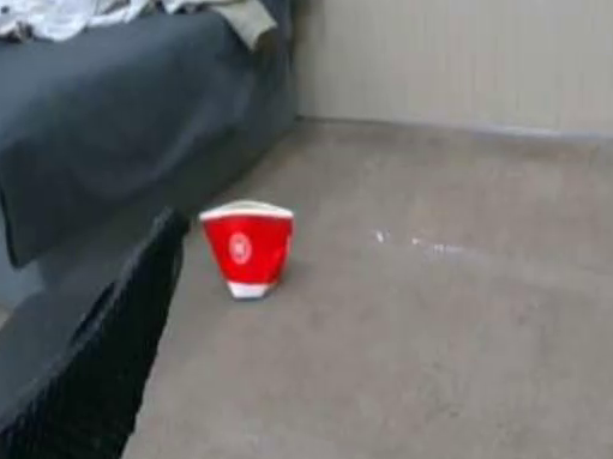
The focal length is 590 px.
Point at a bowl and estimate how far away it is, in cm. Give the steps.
Position in the image: (248, 249)
Opposite edges: (216, 261), (293, 230)
Span in the image = sqrt((293 - 216)^2 + (261 - 230)^2) = 83 px
Actual span ≈ 12.9 cm
Distance from the camera = focal length * actual span / span in the image = 590 * 12.9 / 83 = 91.7 cm
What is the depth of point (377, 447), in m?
0.68
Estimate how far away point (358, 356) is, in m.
0.81
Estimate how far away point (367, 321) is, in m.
0.86
